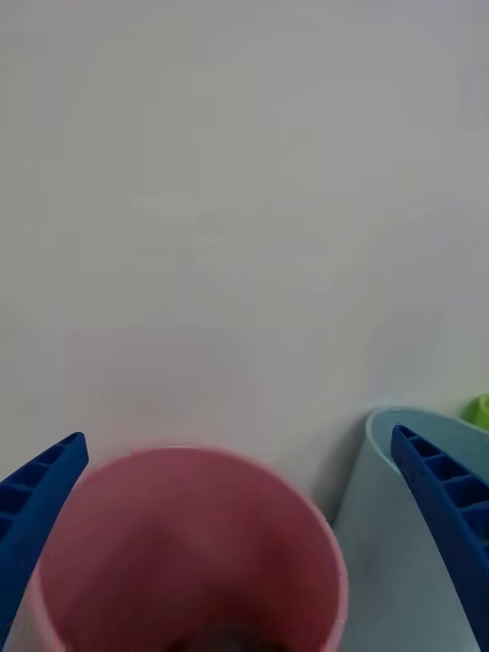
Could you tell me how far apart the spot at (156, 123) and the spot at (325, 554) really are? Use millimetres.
268 mm
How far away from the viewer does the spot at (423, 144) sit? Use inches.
12.3 in
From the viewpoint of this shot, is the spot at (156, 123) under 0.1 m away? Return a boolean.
false
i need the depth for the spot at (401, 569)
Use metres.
0.327 m
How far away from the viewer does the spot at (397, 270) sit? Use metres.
0.352 m
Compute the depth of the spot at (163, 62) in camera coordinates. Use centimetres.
21.0 cm
